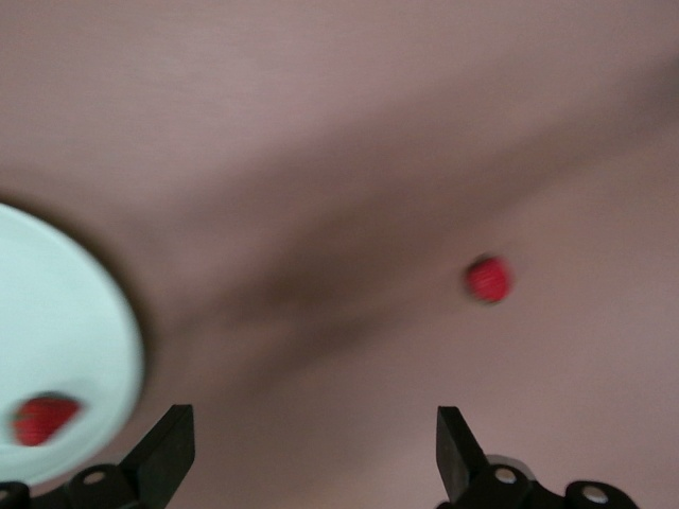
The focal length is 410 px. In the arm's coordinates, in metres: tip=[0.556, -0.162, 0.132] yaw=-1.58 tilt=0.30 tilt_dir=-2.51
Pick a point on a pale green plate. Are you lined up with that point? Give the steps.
Pale green plate: pixel (64, 318)
Spot straight below the gripper: (292, 287)
Error right in the image ≈ -0.148 m
Error up in the image ≈ -0.004 m
Image right, in the arm's axes = (cos(yaw), sin(yaw)) = (cos(-1.58), sin(-1.58)) = (-0.009, -1.000)
Image up, in the arm's axes = (-sin(yaw), cos(yaw)) = (1.000, -0.009)
Move = error right * image right + error up * image up = -0.148 * (-0.009, -1.000) + (-0.004) * (1.000, -0.009) = (-0.003, 0.148) m
Target = tip + move = (0.556, -0.162) + (-0.003, 0.148) = (0.553, -0.014) m
Length of the move = sqrt((-0.003)^2 + 0.148^2) = 0.148 m
Lined up (within 0.02 m)? 0.148 >= 0.02, so no
